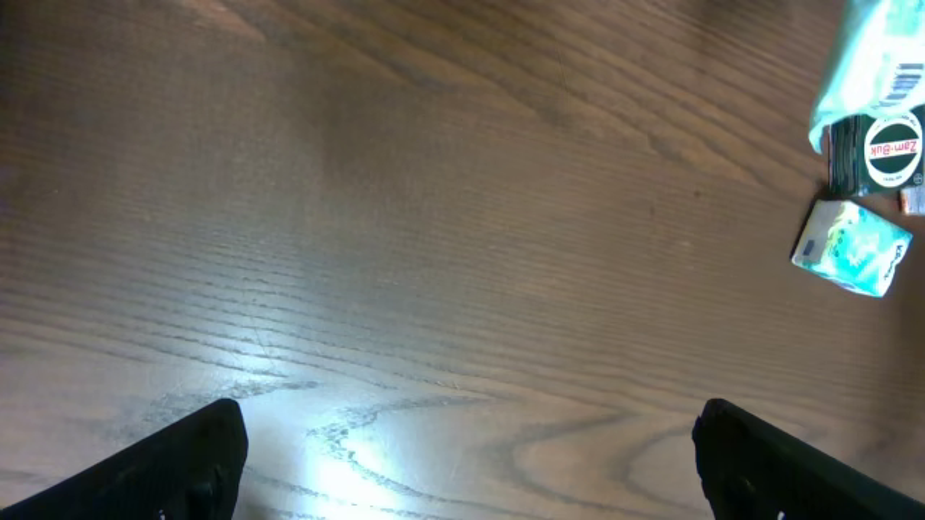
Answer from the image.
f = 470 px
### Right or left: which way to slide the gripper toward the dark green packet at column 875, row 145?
Right

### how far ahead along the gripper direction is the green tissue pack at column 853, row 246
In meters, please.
About 0.248 meters

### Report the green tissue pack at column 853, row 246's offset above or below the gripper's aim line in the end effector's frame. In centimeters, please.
Down by 7.1 centimeters

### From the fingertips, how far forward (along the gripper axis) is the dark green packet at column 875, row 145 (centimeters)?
About 27.4 centimeters

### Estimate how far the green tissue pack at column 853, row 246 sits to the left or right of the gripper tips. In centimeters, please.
Right by 29.1 centimeters

